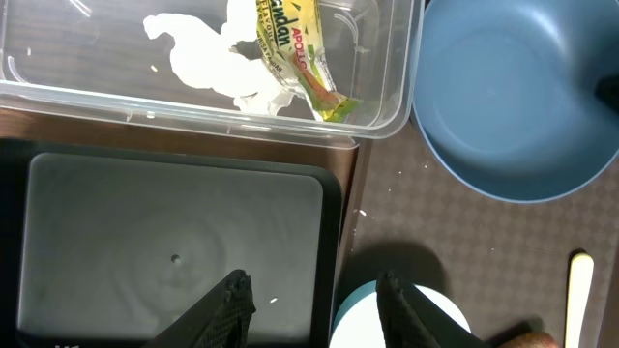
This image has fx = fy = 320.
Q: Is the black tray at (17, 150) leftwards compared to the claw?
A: yes
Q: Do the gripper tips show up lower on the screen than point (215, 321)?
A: no
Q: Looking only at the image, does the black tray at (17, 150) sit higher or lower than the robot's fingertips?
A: higher
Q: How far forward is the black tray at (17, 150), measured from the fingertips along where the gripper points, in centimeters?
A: 15.3 centimeters
